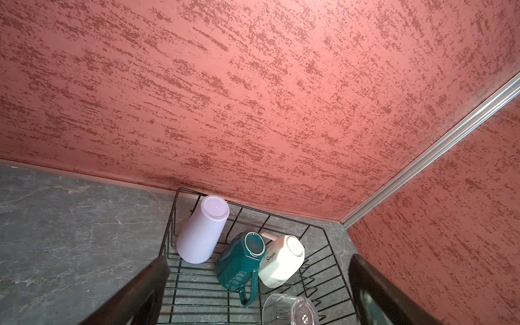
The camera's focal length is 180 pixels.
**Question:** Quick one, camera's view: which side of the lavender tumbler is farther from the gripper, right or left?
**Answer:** left

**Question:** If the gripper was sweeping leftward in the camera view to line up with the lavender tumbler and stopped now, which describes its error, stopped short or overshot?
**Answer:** stopped short

